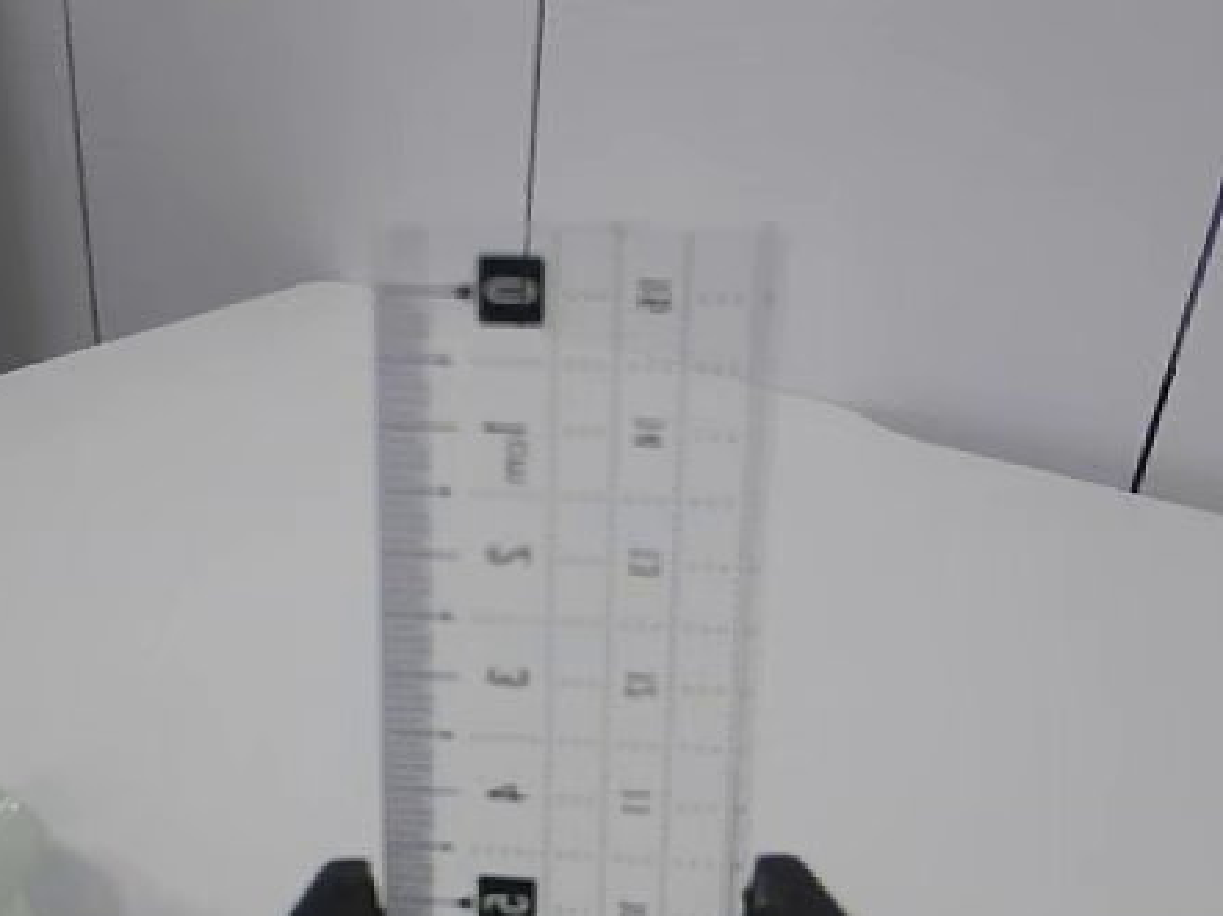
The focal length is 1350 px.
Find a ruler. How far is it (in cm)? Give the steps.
Position in the image: (571, 455)
Endpoints: (385, 777), (740, 777)
Size in the image = 740 − 385 = 355 px
Actual size ≈ 2.9 cm
Distance from the camera = focal length × actual size / size in the image = 1350 × 2.9 / 355 = 11.0 cm
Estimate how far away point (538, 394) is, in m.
0.102
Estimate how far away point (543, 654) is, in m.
0.107
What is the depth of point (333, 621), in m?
0.555
